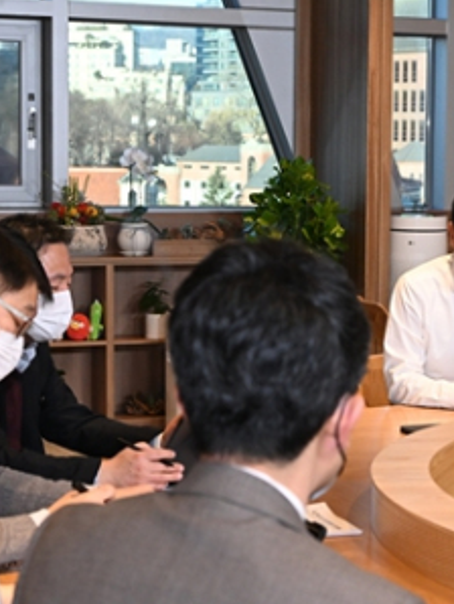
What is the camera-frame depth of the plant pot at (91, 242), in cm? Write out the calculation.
Opposite edges: (69, 243), (108, 243)
Physical size parallel to the image plane ≈ 20.5 cm
Apparent size = 108 - 69 = 39 px
Focal length ≈ 1480 px
Depth = focal length * physical size / apparent size = 1480 * 20.5 / 39 = 777.9 cm
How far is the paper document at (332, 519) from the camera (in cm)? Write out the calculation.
Opposite edges: (311, 503), (354, 536)
Physical size parallel to the image plane ≈ 11.3 cm
Apparent size = sqrt((354 - 311)^2 + (536 - 503)^2) = 54 px
Depth = focal length * physical size / apparent size = 1480 * 11.3 / 54 = 309.7 cm
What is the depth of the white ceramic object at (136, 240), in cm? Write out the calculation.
Opposite edges: (116, 236), (155, 236)
Physical size parallel to the image plane ≈ 20.8 cm
Apparent size = 155 - 116 = 39 px
Depth = focal length * physical size / apparent size = 1480 * 20.8 / 39 = 789.3 cm
